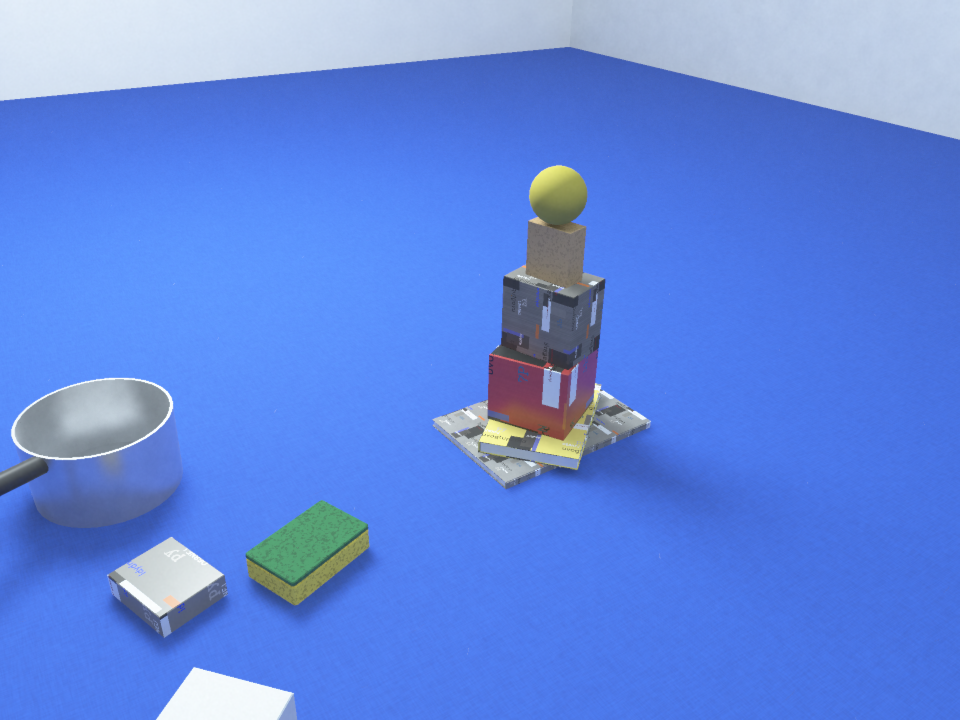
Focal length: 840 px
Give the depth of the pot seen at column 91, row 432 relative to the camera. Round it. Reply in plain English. About 105 cm from the camera.
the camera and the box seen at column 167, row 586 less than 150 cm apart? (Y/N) Y.
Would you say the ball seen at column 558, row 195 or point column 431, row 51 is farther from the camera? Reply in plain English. Point column 431, row 51 is more distant.
